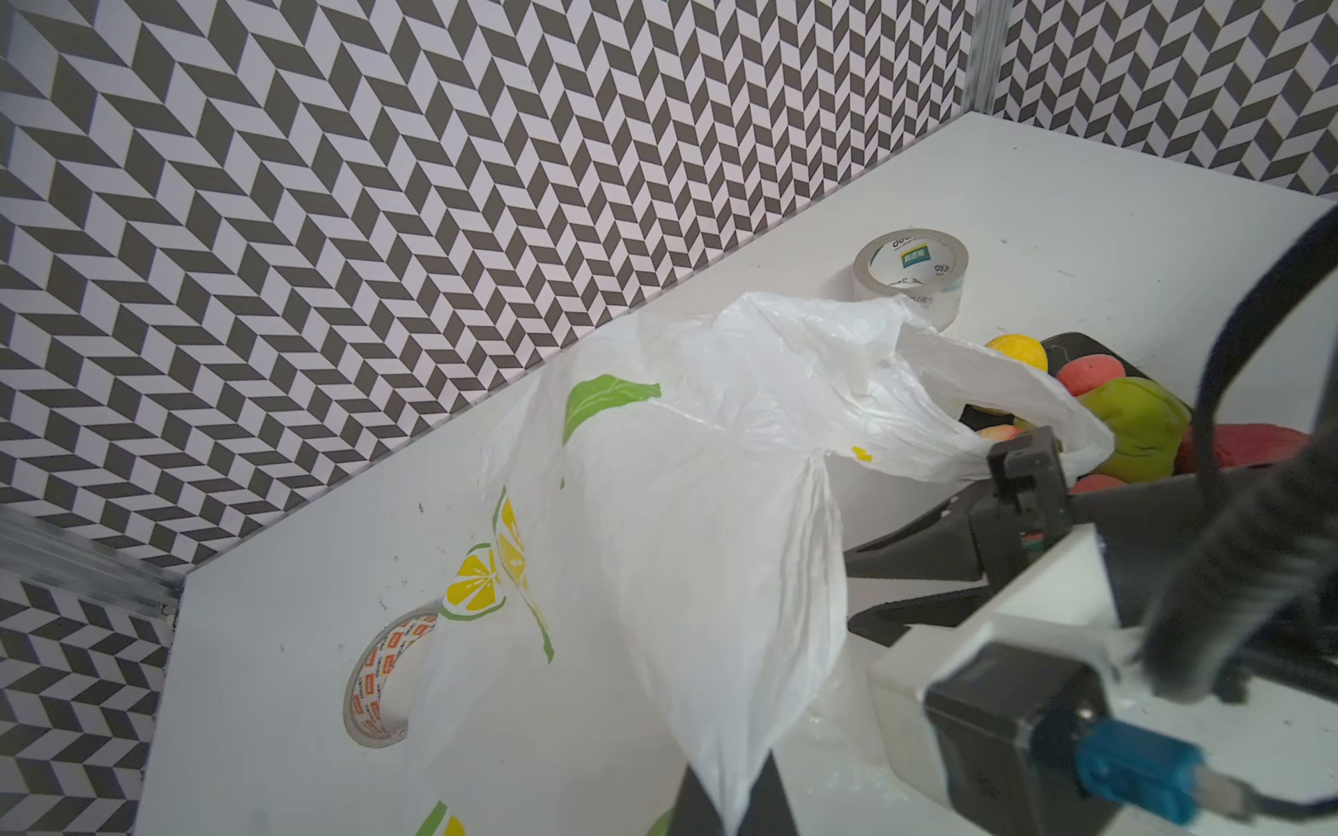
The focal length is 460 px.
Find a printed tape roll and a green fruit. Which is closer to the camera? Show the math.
Printed tape roll: pixel (913, 262), depth ≈ 48.9 cm
Green fruit: pixel (1136, 407), depth ≈ 30.0 cm
Depths: 30.0 < 48.9
Answer: green fruit
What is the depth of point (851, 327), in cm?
22.1
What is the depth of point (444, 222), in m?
0.465
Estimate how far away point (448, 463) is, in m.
0.500
